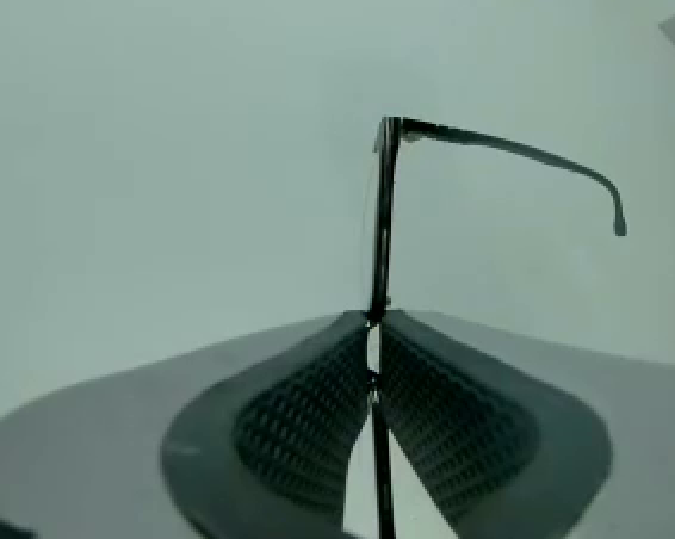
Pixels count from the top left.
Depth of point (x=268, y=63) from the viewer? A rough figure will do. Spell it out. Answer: twenty inches
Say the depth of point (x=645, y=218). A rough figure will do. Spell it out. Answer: twenty-nine inches
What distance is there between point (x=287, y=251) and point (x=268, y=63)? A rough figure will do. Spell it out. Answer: twelve inches
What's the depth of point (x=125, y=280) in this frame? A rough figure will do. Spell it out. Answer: twenty inches
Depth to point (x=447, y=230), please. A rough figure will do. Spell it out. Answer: twenty-four inches
